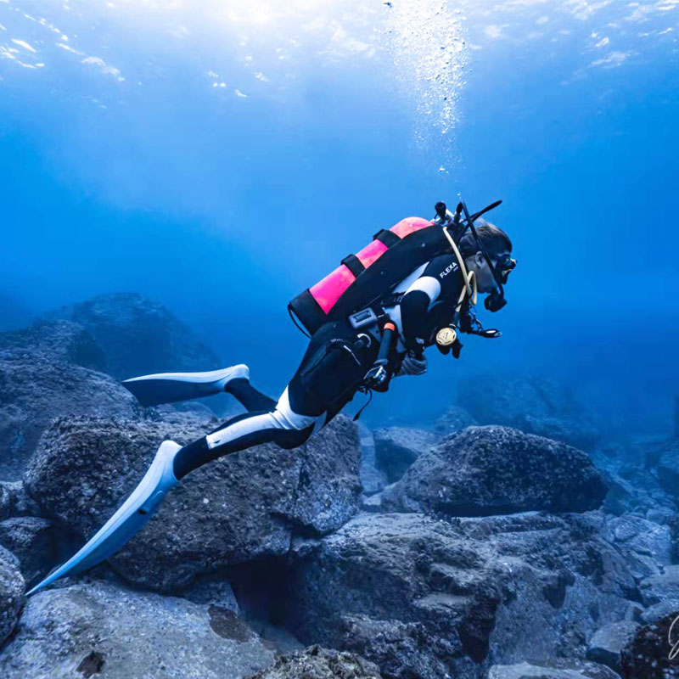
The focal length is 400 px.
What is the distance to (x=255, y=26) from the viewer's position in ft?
92.2

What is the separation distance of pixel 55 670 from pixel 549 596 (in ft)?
15.3

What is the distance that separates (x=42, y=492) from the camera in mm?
3234

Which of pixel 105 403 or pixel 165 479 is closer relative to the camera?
pixel 165 479

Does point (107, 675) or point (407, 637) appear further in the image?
point (407, 637)

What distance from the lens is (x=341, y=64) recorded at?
3158 centimetres

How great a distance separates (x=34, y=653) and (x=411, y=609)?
8.92 feet

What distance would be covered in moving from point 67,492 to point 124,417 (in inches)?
162

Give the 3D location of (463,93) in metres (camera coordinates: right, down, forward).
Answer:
(10.85, -21.44, 35.03)

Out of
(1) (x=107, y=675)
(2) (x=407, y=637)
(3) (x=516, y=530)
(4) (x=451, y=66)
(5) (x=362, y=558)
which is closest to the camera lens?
(1) (x=107, y=675)

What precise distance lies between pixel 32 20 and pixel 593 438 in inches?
1776

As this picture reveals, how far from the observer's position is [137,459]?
11.3ft

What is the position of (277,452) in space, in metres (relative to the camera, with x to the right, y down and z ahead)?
(-0.63, 1.16, 4.12)

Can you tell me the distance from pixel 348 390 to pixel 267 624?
2710 mm

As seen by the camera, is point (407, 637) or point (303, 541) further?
point (303, 541)

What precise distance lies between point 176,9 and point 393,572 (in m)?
34.6

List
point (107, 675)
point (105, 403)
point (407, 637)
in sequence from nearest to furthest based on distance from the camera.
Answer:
1. point (107, 675)
2. point (407, 637)
3. point (105, 403)

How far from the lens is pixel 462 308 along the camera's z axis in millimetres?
3178

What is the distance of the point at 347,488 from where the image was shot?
16.3 ft

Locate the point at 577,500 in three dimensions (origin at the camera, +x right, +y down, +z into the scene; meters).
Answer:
(3.80, 2.57, 6.41)

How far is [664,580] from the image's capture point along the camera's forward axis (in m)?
6.04

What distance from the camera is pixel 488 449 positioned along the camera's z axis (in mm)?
5816

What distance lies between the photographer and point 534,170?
5259 centimetres
